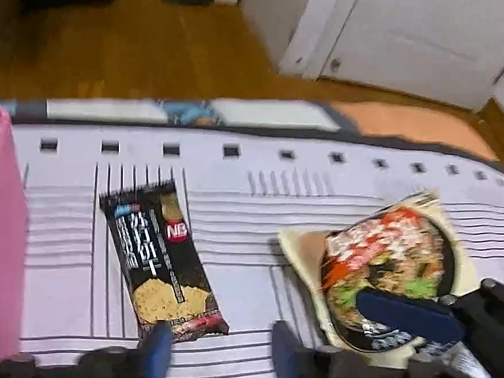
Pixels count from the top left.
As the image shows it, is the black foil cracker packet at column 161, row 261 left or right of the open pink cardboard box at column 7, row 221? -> Right
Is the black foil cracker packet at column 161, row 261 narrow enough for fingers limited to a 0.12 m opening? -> Yes
